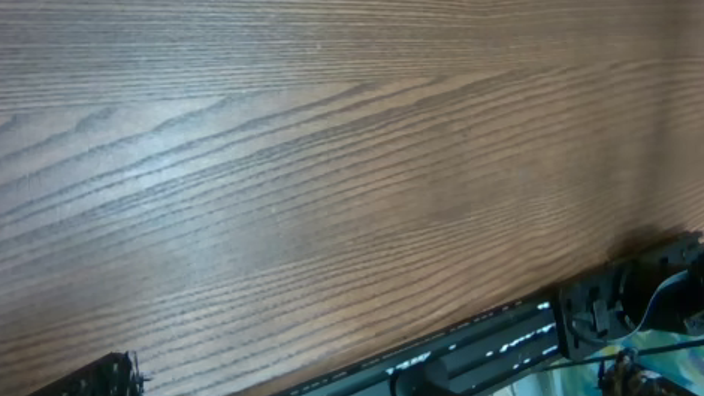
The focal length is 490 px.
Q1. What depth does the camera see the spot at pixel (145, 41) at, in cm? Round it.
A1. 31 cm

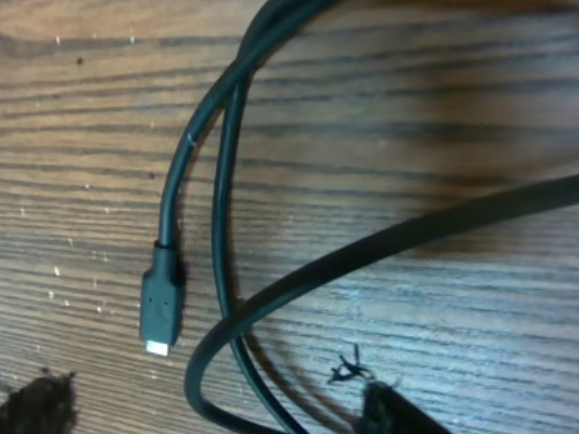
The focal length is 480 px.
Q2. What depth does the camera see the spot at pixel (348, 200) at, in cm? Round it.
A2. 12 cm

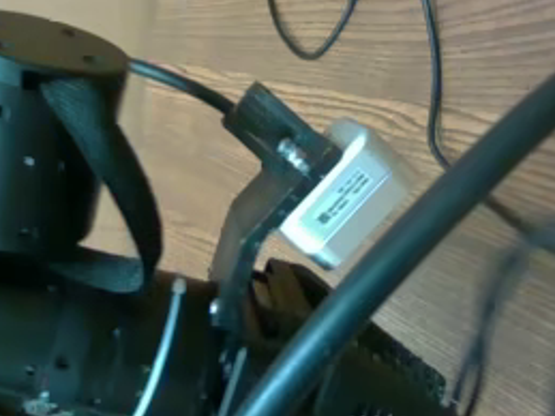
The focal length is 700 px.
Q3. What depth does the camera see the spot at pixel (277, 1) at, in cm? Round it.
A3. 63 cm

